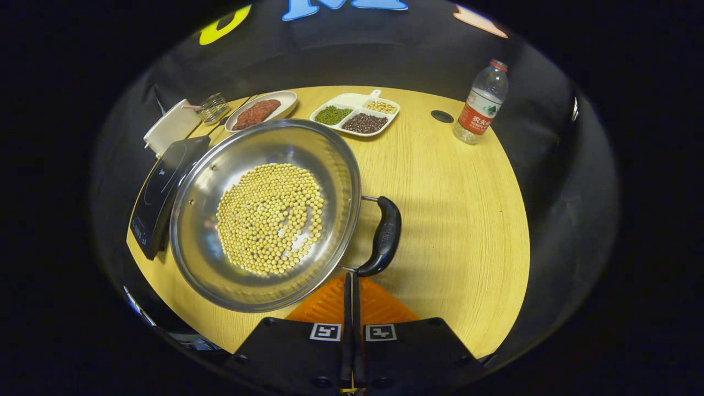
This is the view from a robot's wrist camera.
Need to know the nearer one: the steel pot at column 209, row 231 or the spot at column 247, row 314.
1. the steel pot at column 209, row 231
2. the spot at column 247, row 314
2
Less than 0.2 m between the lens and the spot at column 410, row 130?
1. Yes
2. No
2
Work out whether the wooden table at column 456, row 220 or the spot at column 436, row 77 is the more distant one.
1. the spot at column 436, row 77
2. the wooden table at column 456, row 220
1
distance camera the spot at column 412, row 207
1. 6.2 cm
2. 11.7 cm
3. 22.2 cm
3
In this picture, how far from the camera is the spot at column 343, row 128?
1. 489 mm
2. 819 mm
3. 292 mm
3
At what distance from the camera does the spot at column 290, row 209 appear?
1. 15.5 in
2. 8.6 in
2
